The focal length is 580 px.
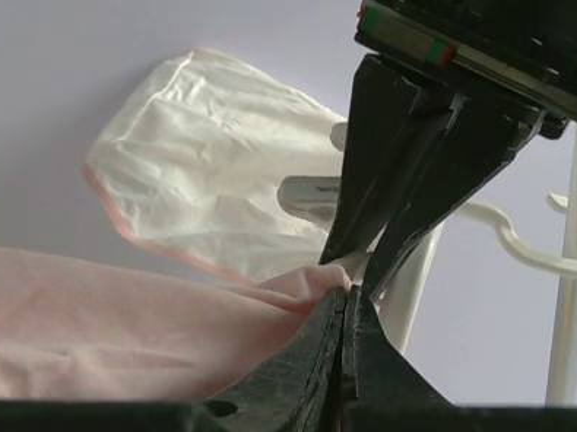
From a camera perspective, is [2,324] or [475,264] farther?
[475,264]

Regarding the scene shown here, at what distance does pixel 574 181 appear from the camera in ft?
1.14

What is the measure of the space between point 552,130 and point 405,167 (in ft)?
0.24

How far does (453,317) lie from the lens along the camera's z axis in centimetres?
63.0

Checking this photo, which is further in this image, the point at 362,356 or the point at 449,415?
the point at 362,356

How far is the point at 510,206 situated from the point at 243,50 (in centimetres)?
31.8

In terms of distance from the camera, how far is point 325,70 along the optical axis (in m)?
0.55

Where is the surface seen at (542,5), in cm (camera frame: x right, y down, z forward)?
(7.9, -6.6, 17.0)

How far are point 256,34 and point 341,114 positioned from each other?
0.11 metres

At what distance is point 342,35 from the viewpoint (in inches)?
21.45

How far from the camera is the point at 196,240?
40.9 cm

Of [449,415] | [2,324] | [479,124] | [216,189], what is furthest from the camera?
[216,189]

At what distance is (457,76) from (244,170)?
292 millimetres

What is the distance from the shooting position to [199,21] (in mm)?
514

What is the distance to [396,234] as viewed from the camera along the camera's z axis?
186mm

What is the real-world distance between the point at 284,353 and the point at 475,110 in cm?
10.5

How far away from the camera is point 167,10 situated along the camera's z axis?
0.51 meters

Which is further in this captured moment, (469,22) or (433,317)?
(433,317)

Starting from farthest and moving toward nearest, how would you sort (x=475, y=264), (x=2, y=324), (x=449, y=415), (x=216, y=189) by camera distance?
(x=475, y=264) > (x=216, y=189) > (x=2, y=324) > (x=449, y=415)

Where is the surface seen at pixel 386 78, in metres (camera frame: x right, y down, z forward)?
(0.031, -0.043, 0.179)

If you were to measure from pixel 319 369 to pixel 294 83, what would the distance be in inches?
18.68

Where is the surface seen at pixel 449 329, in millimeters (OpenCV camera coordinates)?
(182, 129, 631)

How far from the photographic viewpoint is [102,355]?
20.9 cm
